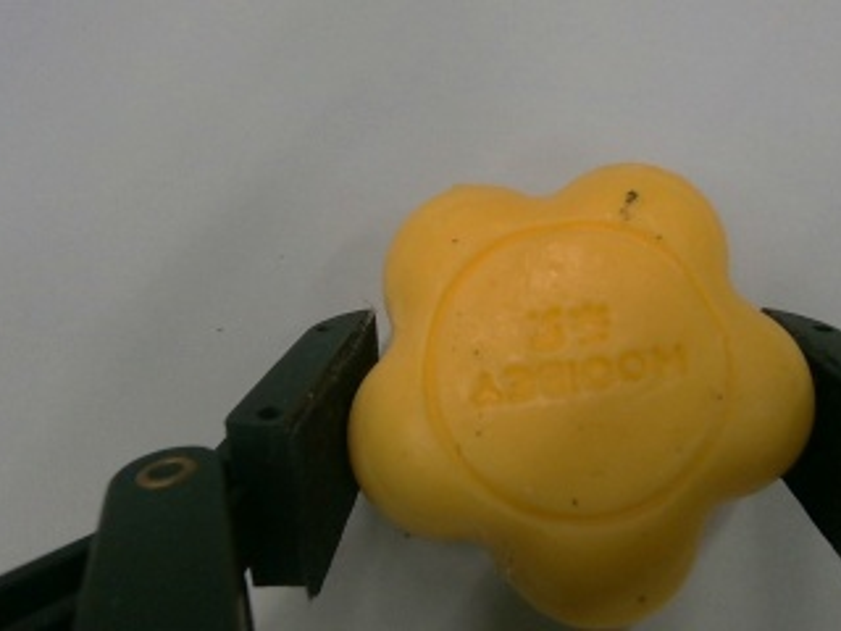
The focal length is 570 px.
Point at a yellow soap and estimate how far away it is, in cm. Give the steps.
Pixel: (584, 400)
Endpoints: (423, 535), (714, 216)
Size in pixels = sqrt((714 - 423)^2 + (535 - 216)^2) = 432 px
Physical size ≈ 5.1 cm
Distance = focal length * physical size / size in pixels = 570 * 5.1 / 432 = 6.7 cm
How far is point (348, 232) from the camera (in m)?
0.116
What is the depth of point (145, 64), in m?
0.126
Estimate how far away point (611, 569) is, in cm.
6.2
